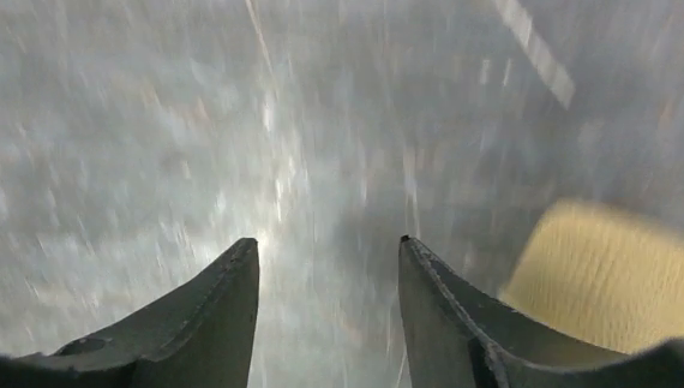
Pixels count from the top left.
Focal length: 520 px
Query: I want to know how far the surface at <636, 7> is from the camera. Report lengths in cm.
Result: 15.9 cm
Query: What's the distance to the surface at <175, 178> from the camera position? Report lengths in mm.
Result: 201 mm
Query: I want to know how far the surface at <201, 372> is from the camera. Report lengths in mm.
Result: 82 mm
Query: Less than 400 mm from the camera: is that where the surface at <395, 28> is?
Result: yep
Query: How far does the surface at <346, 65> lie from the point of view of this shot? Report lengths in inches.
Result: 7.2 in
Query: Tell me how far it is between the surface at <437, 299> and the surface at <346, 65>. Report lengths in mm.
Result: 108 mm
